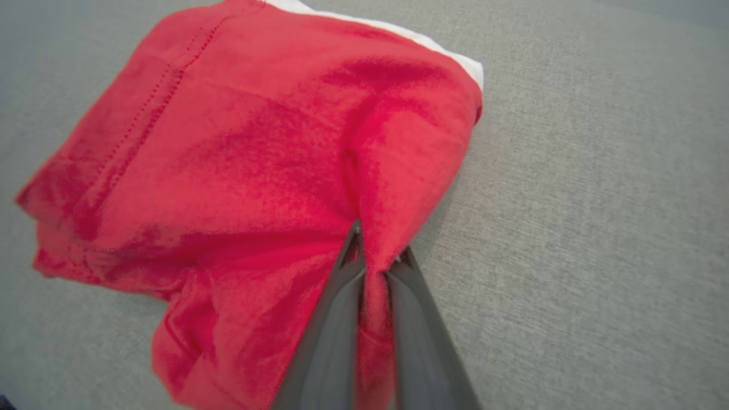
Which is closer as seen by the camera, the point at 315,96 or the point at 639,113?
the point at 315,96

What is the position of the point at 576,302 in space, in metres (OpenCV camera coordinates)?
(0.085, 0.040, 0.111)

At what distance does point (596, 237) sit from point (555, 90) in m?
0.097

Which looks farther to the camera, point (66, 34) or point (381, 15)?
point (66, 34)

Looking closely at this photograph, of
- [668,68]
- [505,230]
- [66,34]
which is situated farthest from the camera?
[66,34]

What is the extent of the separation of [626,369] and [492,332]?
50mm

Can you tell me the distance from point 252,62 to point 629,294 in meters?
0.179

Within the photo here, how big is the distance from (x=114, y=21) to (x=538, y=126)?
1.264ft

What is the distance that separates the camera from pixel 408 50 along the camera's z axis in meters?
0.115

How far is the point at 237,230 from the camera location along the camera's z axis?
0.329ft

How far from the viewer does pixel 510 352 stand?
10.6 cm

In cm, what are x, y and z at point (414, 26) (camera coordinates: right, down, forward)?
(3.7, -13.5, 21.3)

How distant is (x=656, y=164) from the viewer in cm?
13.9

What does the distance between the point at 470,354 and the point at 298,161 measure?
9.8 centimetres

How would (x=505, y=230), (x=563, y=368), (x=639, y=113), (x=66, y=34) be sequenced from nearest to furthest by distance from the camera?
(x=563, y=368) < (x=505, y=230) < (x=639, y=113) < (x=66, y=34)

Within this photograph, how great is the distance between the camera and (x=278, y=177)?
105 mm

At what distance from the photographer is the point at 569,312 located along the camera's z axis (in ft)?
0.361

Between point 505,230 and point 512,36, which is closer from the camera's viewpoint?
point 505,230

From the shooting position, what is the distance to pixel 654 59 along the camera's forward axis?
18.6 cm

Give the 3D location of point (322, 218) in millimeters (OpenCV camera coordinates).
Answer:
(-16, 6, 105)

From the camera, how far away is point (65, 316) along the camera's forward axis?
5.24 inches

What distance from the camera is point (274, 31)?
121mm

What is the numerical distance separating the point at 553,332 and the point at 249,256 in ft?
0.395
